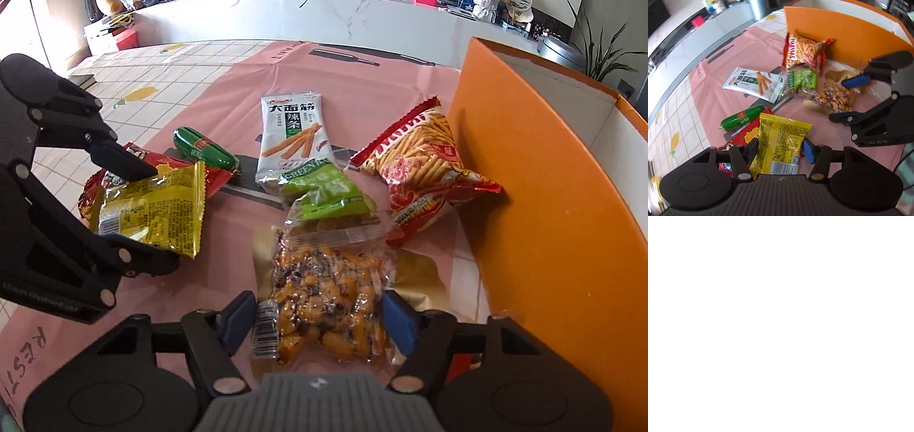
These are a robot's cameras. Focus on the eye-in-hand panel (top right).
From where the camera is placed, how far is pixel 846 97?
177 mm

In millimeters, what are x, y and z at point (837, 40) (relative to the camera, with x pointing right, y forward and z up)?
(109, 195, 137)

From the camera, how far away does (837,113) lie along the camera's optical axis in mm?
164

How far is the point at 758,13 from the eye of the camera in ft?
3.91

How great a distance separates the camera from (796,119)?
199 millimetres

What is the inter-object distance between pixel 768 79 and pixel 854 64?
0.610 feet

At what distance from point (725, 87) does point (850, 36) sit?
274mm

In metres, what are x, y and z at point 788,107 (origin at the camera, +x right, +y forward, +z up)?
(0.011, 0.210, 0.006)

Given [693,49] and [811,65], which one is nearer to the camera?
[811,65]

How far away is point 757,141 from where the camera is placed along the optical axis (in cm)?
14.1

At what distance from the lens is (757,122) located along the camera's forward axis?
0.18m

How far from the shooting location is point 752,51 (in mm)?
295

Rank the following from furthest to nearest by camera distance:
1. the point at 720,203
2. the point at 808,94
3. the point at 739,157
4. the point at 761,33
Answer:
the point at 761,33
the point at 808,94
the point at 739,157
the point at 720,203

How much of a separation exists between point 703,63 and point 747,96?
9.44 inches

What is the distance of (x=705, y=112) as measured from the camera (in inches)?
9.27

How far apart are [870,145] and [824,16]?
21.4 cm

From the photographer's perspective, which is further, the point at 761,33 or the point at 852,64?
the point at 761,33

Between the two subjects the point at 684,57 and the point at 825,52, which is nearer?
the point at 825,52

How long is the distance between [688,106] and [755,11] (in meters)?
1.54

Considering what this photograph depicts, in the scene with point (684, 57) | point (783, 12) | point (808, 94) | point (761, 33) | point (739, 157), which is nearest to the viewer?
point (739, 157)

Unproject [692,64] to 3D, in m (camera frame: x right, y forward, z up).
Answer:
(-1.051, 1.101, 0.554)

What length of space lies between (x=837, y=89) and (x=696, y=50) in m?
1.58

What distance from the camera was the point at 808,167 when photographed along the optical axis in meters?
0.16
